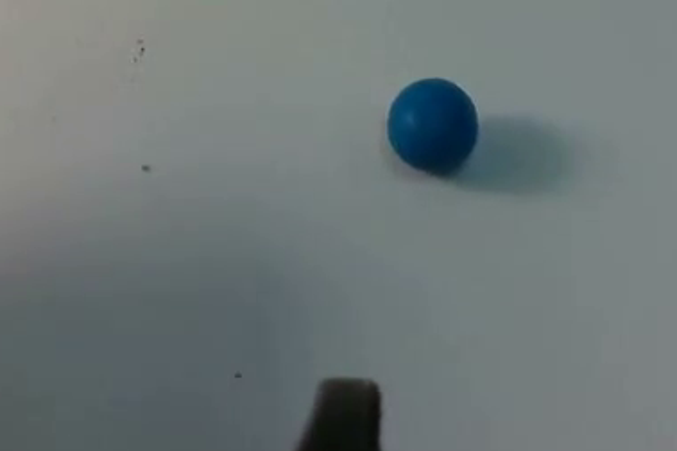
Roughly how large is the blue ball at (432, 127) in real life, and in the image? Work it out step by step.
Physical size ≈ 4.3 cm
Edges: (432, 79), (432, 172)
Size in the image = 172 - 79 = 93 px
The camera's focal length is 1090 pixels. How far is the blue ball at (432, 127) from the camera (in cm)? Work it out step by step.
Distance from the camera = focal length × physical size / size in the image = 1090 × 4.3 / 93 = 50.4 cm
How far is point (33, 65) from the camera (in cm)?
57.2
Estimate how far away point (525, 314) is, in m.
0.47
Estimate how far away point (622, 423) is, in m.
0.44
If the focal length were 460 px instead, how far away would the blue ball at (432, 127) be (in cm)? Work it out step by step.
Distance from the camera = focal length × physical size / size in the image = 460 × 4.3 / 93 = 21.3 cm
